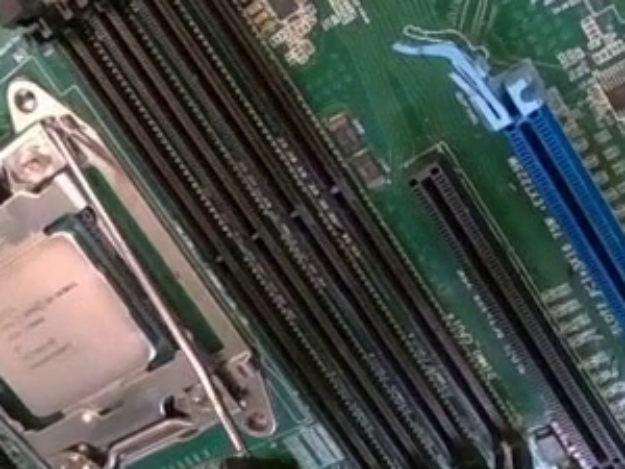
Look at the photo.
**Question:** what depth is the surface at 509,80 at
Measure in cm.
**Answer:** 15.6 cm

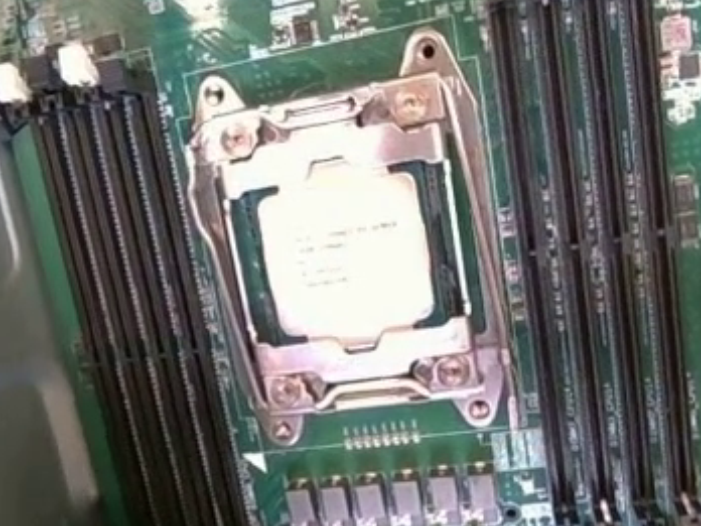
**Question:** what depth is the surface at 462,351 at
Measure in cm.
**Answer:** 21.1 cm

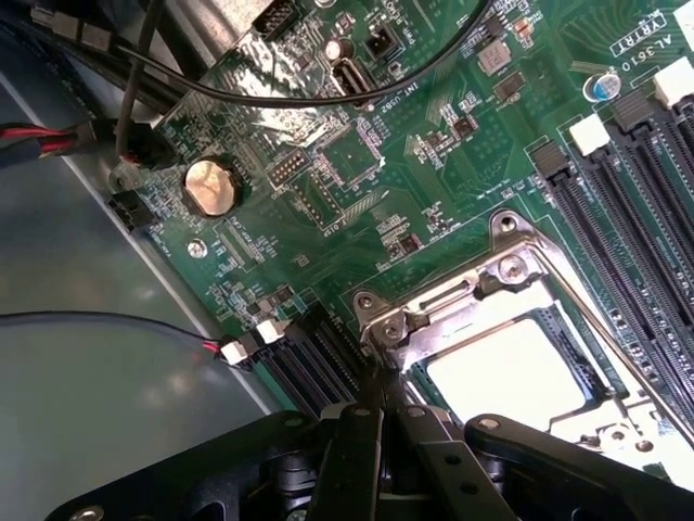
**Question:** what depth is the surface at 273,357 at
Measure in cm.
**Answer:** 17.3 cm

